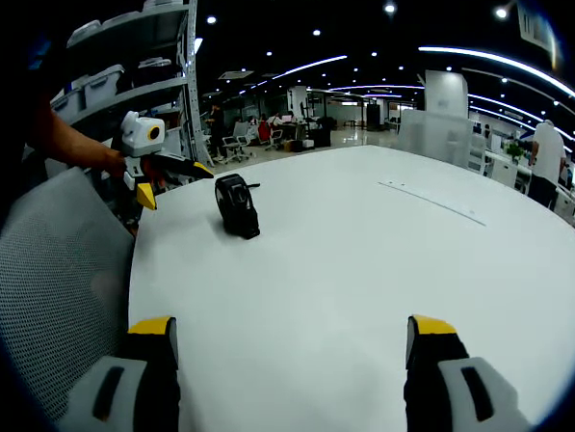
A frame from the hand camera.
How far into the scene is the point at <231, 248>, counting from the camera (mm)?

291 millimetres.

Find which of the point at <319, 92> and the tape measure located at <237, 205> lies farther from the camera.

The point at <319, 92>.

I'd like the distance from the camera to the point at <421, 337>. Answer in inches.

2.7 inches.

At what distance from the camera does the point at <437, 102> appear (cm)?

349.1 centimetres.

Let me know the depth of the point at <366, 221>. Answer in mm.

331 millimetres.

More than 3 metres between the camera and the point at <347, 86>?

Yep.

